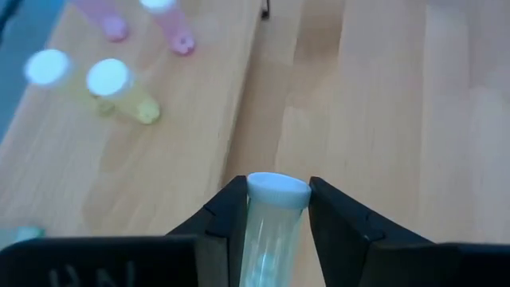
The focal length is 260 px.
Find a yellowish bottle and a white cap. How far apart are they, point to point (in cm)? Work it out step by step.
Yellowish bottle: at (112, 84), depth: about 16.5 cm
White cap: at (275, 188), depth: about 9.3 cm
Gap across the image: about 11.4 cm
Depth gap = 16.5 - 9.3 = 7.2 cm
Straight-line distance = sqrt(gap across the image^2 + depth gap^2) = sqrt(11.4^2 + 7.2^2) = 13.5 cm
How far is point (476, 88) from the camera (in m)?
0.27
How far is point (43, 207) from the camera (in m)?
0.21
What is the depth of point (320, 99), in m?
0.27
